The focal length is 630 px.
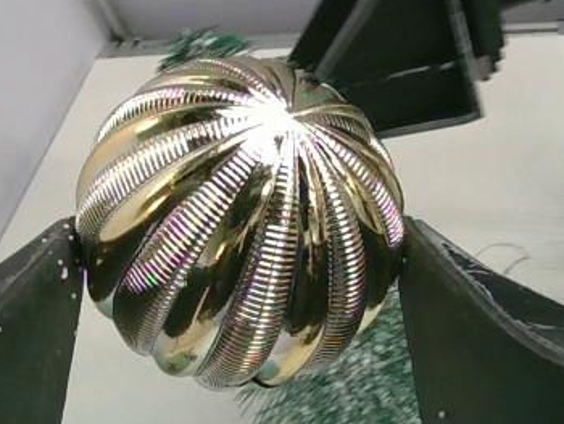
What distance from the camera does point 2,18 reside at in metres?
0.759

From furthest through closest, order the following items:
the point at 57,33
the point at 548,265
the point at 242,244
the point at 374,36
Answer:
the point at 57,33 > the point at 548,265 > the point at 374,36 > the point at 242,244

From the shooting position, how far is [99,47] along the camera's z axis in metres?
0.953

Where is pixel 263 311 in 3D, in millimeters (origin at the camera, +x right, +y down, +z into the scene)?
(-4, 19, 125)

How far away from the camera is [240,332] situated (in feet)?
0.417

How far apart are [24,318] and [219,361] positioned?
4.4cm

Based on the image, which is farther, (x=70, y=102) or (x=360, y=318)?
(x=70, y=102)

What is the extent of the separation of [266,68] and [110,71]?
2.662 feet

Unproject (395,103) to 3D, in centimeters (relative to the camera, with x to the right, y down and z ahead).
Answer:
(4.5, -4.3, 25.1)

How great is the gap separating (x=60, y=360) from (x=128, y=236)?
0.026 meters

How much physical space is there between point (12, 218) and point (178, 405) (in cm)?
35.5

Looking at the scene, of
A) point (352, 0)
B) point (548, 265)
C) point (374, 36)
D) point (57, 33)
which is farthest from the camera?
point (57, 33)

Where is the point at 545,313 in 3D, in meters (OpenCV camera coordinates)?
(0.038, 0.015, 0.094)

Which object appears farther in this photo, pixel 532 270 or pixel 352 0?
pixel 532 270

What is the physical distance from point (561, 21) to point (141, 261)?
0.785 m

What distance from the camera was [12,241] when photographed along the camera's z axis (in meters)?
0.758

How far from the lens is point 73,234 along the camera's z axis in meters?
0.134

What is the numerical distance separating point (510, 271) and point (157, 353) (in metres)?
0.502

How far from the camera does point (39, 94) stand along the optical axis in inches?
32.79

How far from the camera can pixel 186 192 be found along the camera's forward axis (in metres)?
0.122

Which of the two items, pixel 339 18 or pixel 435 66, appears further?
pixel 339 18

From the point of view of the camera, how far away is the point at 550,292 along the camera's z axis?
0.562 meters

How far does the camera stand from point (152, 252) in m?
0.122
